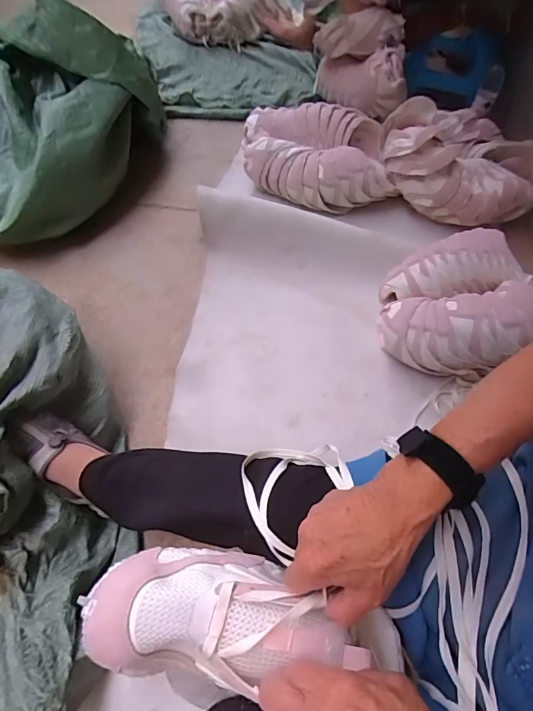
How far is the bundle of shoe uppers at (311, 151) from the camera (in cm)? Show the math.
Edges: (242, 157), (382, 157)
Physical span ≈ 37.2 cm
Span in pixels = 382 - 242 = 140 px
Focal length ≈ 420 px
Depth = focal length × physical span / span in pixels = 420 × 37.2 / 140 = 111.6 cm
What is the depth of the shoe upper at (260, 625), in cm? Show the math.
Edges: (78, 600), (403, 667)
Physical span ≈ 26.5 cm
Span in pixels = √((403 - 78)² + (667 - 600)²) = 332 px
Depth = focal length × physical span / span in pixels = 420 × 26.5 / 332 = 33.5 cm
